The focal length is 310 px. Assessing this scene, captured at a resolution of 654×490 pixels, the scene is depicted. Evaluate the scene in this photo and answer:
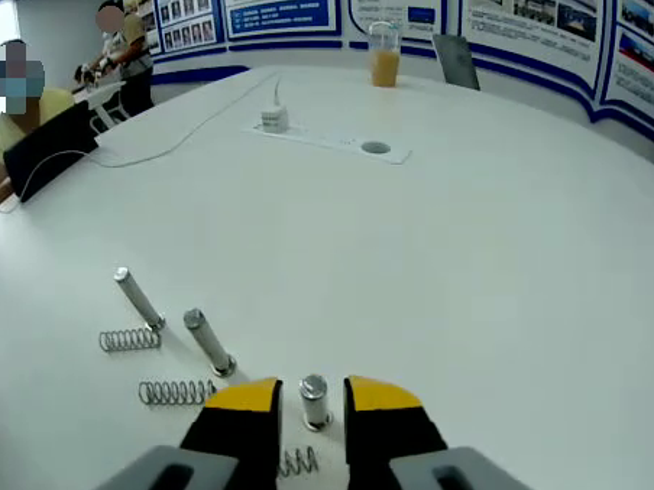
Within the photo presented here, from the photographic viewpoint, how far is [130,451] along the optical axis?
0.417ft

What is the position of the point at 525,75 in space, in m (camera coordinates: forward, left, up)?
(1.378, -1.256, 1.036)

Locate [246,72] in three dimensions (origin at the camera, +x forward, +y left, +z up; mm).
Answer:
(953, 288, 626)

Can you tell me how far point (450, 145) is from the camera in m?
0.425

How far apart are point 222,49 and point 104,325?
10.078ft

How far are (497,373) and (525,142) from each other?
1.557ft

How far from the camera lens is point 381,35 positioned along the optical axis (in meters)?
0.607

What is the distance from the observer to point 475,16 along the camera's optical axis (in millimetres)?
1301

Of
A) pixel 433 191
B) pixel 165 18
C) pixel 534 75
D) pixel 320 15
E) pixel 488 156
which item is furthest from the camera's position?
pixel 165 18

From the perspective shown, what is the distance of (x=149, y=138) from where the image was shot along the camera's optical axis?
0.510 metres

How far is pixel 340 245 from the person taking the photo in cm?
26.5

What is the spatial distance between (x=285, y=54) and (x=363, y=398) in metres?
2.664

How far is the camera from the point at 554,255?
244mm

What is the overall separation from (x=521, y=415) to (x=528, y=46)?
2.029 metres

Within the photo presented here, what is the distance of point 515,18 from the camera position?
1164 mm

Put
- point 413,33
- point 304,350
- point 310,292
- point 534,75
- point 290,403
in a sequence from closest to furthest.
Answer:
1. point 290,403
2. point 304,350
3. point 310,292
4. point 534,75
5. point 413,33

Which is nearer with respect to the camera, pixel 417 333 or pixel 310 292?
pixel 417 333

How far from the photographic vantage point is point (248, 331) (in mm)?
201

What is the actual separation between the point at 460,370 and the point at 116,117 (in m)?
2.460

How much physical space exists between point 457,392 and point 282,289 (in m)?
0.146

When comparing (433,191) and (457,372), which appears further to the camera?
(433,191)

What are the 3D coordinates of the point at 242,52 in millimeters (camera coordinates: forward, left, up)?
(2331, 769, 1779)
